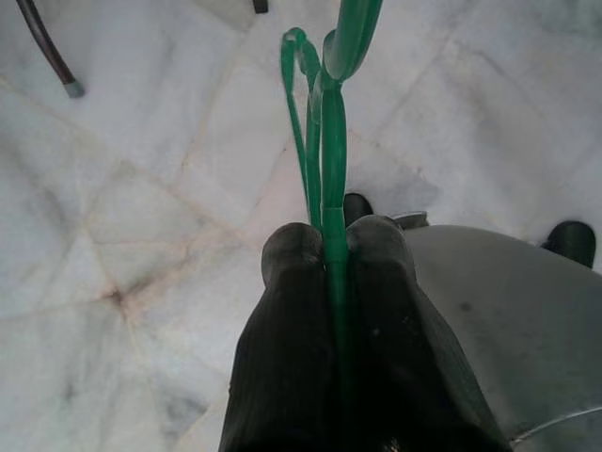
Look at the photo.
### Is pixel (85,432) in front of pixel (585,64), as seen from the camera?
Nope.

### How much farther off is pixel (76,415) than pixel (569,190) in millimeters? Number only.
110

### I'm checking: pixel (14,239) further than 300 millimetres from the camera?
Yep.

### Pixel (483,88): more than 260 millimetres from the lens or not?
Yep.

